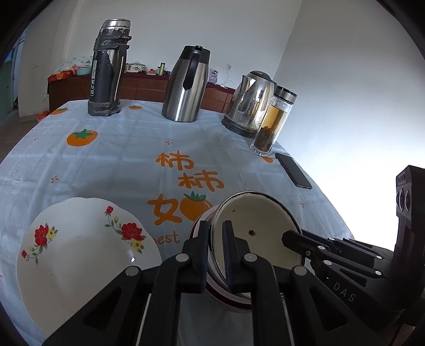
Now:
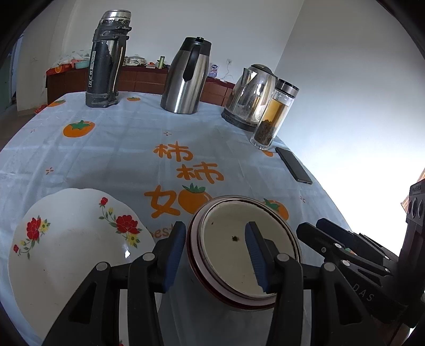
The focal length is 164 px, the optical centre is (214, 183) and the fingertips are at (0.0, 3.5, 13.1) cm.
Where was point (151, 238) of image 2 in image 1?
[155, 244]
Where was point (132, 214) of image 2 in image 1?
[137, 222]
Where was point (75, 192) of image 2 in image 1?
[81, 201]
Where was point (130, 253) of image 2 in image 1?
[135, 259]
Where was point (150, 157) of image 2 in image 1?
[152, 166]
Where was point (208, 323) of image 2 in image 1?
[209, 323]
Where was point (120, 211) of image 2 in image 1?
[125, 219]
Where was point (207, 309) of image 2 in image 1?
[208, 310]
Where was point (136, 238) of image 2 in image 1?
[141, 244]
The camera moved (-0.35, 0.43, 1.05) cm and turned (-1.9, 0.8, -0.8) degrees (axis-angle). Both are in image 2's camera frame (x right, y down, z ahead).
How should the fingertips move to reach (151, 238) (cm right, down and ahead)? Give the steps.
In image 1: (155, 244)
Lens distortion: small
Corrected for the turn = (155, 244) rotated by (1.9, -0.8, 0.8) degrees = (152, 237)
Parallax in x = 152 - 151 = 1 px, too small to triangulate
Estimated depth ≈ 13.5 cm
Right of the camera ≈ -5.7 cm
Down from the camera ≈ 4.9 cm
Offset = (right, down, depth) - fingertips = (-5.7, 4.9, 13.5) - (0.0, 3.5, 13.1) = (-5.7, 1.4, 0.4) cm
Between the fingers? no
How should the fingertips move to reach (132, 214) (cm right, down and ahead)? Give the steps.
In image 1: (137, 222)
Lens distortion: too large to triangulate
Estimated depth ≈ 14.6 cm
Right of the camera ≈ -8.1 cm
Down from the camera ≈ 3.0 cm
Offset = (right, down, depth) - fingertips = (-8.1, 3.0, 14.6) - (0.0, 3.5, 13.1) = (-8.1, -0.5, 1.5) cm
Between the fingers? no
